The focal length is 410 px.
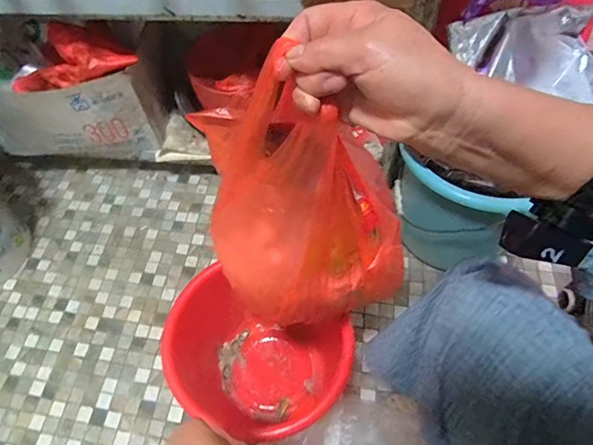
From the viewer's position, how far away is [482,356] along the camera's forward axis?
40.6 centimetres

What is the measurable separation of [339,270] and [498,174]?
6.98 inches

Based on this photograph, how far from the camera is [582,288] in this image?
0.353 meters

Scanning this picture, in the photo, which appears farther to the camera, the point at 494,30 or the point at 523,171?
the point at 494,30

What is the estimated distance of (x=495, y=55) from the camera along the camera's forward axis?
0.716 meters

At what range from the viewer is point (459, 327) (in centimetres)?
41.6

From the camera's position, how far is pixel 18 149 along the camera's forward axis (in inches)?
38.69

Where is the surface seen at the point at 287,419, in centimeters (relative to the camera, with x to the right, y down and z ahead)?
(-1.9, 36.1, 75.1)

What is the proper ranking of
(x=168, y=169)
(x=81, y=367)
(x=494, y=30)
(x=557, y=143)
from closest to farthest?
(x=557, y=143), (x=494, y=30), (x=81, y=367), (x=168, y=169)

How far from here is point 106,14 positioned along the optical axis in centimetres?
70.8

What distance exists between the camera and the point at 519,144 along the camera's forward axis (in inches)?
10.74

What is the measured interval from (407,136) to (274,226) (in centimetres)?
15.5

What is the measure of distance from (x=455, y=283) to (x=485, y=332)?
0.057 metres

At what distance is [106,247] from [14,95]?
1.229 feet

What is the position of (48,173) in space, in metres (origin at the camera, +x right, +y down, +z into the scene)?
(-0.680, -0.135, 1.087)

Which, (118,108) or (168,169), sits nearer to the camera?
(118,108)

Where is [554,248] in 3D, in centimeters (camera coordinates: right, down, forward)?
(18.8, 1.9, 31.7)

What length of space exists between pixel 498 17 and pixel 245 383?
2.533 feet

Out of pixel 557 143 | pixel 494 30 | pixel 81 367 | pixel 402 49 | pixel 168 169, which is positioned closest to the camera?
pixel 402 49

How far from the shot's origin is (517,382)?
39.3 centimetres

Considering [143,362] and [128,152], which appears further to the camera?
[128,152]

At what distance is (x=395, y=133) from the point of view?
27.3 cm

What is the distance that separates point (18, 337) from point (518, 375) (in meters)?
0.926
